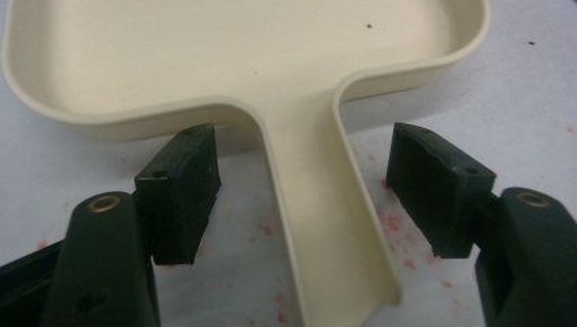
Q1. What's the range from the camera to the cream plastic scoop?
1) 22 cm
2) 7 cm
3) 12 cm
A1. 3)

